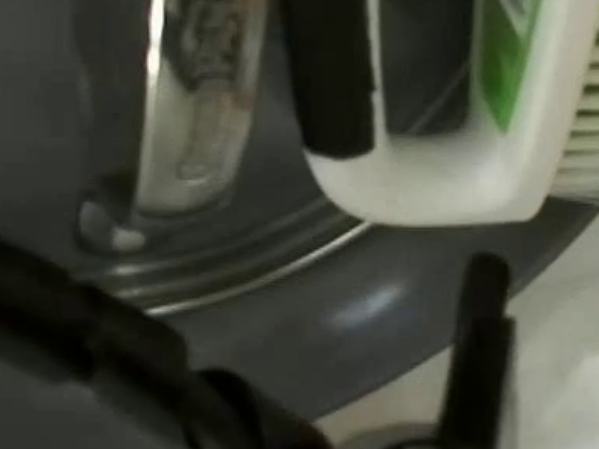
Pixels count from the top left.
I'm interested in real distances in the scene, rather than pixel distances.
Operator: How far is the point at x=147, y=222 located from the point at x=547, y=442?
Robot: 215mm or so.
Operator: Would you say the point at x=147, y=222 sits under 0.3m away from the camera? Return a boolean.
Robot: True
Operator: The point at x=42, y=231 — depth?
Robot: 232mm, roughly.
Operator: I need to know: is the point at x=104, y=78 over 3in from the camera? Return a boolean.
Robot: True
